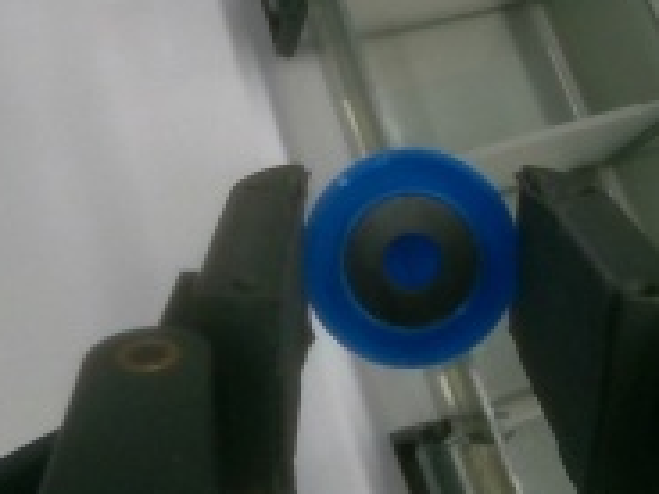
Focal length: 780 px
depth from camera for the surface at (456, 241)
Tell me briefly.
Depth: 8.5 cm.
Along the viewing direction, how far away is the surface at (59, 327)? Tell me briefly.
17.1 cm or so.
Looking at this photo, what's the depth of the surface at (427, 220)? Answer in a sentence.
I'd say 8.5 cm.
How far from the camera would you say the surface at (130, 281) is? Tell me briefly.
17.5 cm or so.
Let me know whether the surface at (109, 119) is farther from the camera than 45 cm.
no
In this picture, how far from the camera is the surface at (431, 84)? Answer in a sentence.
I'd say 19.6 cm.
